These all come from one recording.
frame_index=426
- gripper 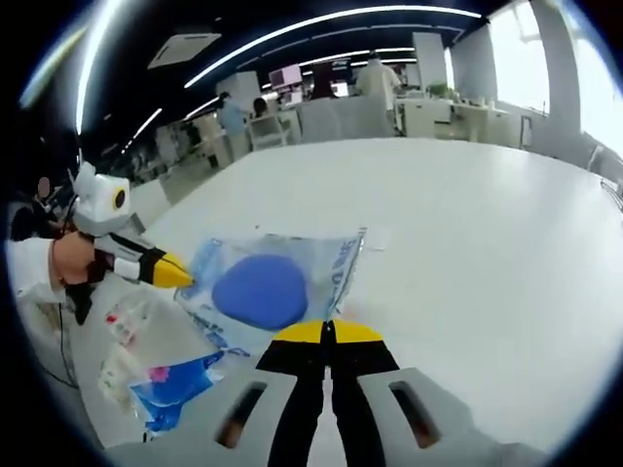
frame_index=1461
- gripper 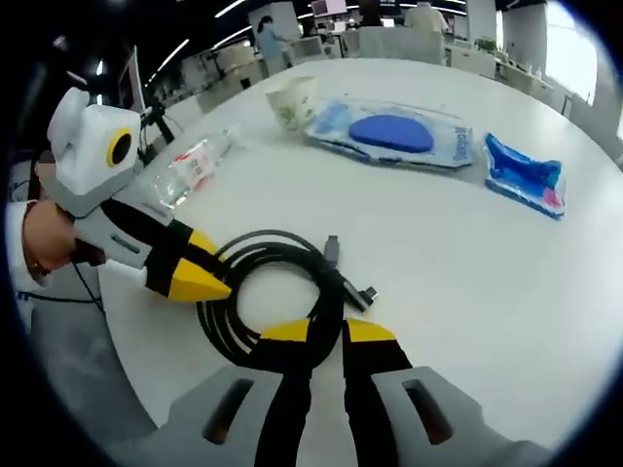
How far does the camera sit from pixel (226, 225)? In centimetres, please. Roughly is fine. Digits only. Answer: 20
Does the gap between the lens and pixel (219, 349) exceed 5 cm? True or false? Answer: true
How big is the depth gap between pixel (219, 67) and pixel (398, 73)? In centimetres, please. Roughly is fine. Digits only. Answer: 307
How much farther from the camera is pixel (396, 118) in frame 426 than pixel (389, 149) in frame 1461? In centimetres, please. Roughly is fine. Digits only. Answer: 209
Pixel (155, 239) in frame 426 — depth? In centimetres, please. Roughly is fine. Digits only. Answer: 46
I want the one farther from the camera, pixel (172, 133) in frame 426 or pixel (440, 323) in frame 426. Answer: pixel (172, 133) in frame 426
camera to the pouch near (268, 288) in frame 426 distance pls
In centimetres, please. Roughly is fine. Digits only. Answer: 18
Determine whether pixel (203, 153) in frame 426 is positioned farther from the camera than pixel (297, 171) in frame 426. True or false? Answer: true
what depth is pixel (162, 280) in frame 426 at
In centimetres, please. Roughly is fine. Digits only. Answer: 17
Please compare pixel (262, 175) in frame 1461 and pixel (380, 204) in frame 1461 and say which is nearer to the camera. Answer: pixel (380, 204) in frame 1461
